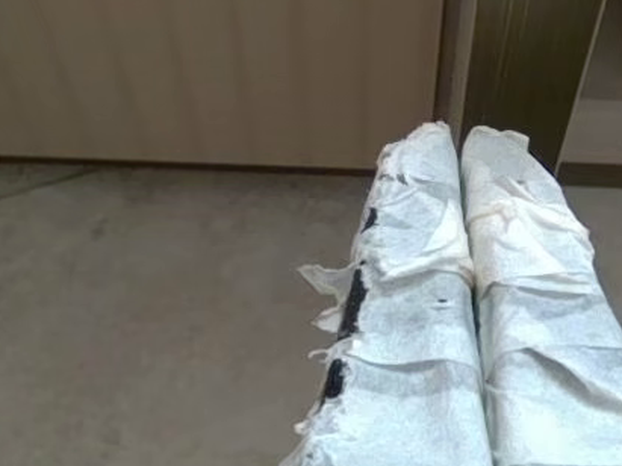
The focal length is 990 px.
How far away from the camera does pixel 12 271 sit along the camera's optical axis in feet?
2.80

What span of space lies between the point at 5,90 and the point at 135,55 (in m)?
0.12

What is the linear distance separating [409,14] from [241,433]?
0.34 meters

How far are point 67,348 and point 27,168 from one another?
0.637ft

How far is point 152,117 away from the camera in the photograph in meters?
0.80

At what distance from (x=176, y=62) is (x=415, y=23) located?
0.18 metres

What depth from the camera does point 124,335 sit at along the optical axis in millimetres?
816

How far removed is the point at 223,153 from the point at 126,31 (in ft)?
0.51

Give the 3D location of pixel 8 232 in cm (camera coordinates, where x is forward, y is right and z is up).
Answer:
(87.6, -26.2, 0.1)

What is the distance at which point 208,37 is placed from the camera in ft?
2.34

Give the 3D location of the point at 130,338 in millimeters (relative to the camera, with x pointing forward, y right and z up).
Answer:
(814, -145, -86)

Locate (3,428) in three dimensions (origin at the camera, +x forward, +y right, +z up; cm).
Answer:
(77.4, -23.5, -15.1)

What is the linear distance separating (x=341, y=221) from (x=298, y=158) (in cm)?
7.6

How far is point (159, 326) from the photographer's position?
818 mm

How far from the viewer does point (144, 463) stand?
2.476ft

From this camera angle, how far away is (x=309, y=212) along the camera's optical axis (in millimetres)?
874

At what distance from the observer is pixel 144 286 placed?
83.9 centimetres

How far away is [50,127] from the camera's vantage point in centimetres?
82.3
